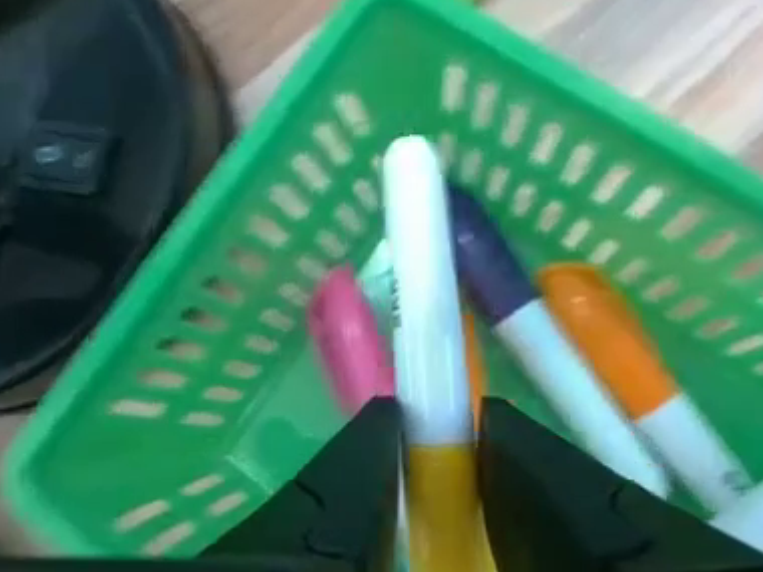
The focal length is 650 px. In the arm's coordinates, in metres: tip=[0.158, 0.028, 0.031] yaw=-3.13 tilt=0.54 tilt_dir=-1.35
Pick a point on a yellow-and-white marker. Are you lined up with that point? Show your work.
Yellow-and-white marker: at (420, 332)
Spot straight below the gripper: (441, 431)
Error right in the picture ≈ -0.003 m
Error up in the picture ≈ 0.015 m
Picture right, in the arm's axes = (cos(yaw), sin(yaw)) = (cos(-3.13), sin(-3.13)) = (-1.000, -0.012)
Picture up, in the arm's axes = (-sin(yaw), cos(yaw)) = (0.012, -1.000)
Move = error right * picture right + error up * picture up = -0.003 * (-1.000, -0.012) + 0.015 * (0.012, -1.000) = (0.003, -0.015) m
Target = tip + move = (0.158, 0.028) + (0.003, -0.015) = (0.161, 0.013) m
Distance to move = sqrt(0.003^2 + (-0.015)^2) = 0.015 m
Lined up (within 0.02 m)? 0.015 < 0.02, so yes
